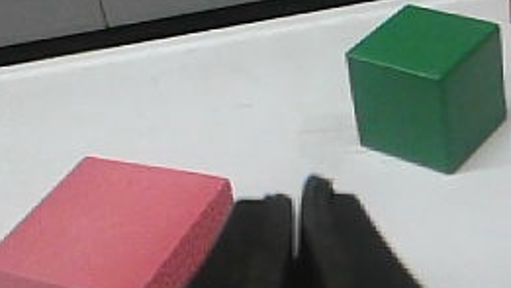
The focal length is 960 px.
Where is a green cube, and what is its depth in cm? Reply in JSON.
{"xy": [423, 71], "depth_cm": 37.9}
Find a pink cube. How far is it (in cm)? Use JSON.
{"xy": [98, 261], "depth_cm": 29.6}
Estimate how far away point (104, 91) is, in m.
0.505
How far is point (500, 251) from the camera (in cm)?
35.3
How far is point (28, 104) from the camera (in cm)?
50.6
